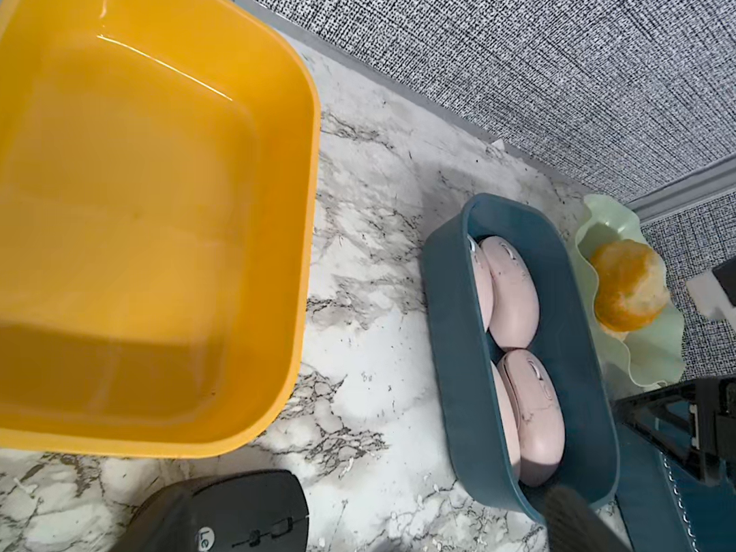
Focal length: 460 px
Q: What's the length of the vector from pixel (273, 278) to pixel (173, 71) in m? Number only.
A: 0.152
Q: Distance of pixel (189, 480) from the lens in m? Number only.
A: 0.237
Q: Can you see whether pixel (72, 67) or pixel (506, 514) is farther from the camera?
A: pixel (506, 514)
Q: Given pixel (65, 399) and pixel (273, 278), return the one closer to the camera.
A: pixel (65, 399)
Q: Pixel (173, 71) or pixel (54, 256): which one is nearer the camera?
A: pixel (54, 256)
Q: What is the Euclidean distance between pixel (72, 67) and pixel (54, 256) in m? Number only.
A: 0.108
